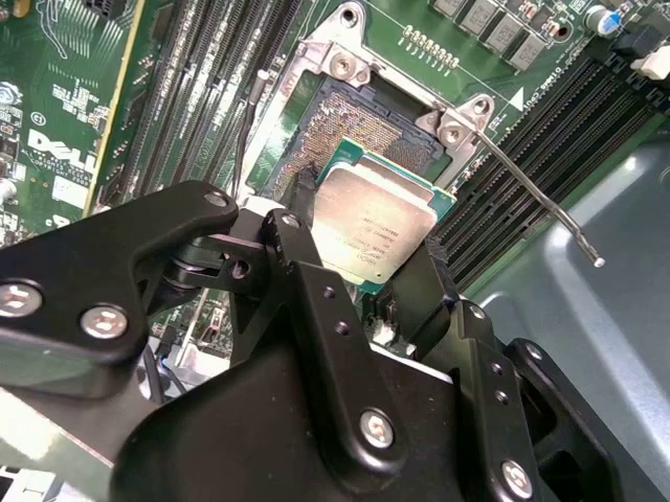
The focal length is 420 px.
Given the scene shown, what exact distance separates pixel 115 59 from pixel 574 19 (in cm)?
15.2

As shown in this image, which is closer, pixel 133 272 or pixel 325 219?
pixel 133 272

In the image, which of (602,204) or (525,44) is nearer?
(525,44)

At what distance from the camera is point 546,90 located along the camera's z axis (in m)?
0.14

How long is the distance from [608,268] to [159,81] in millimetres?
176

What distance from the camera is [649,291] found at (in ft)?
0.45

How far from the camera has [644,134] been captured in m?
0.15

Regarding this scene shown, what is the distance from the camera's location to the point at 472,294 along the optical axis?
0.20 m

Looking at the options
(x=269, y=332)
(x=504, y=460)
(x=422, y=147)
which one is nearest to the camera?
(x=504, y=460)

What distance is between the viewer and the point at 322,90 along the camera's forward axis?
14.3 cm

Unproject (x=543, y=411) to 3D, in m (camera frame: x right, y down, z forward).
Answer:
(0.052, 0.040, 0.101)

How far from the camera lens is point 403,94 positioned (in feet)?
0.47

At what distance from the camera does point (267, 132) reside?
0.15m

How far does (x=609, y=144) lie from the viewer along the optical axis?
156mm

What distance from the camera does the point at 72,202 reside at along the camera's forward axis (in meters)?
0.18

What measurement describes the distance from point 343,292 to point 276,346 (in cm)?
1.9

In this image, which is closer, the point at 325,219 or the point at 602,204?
the point at 325,219

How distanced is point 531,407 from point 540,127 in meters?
0.10

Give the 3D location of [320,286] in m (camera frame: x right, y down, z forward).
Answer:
(-0.003, 0.008, 0.088)

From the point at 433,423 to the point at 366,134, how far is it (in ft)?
0.35

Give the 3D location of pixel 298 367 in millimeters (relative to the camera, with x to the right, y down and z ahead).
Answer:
(-6, 22, 76)

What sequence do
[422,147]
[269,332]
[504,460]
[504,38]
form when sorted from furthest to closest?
[422,147] → [504,38] → [269,332] → [504,460]

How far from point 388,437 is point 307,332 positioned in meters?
0.02
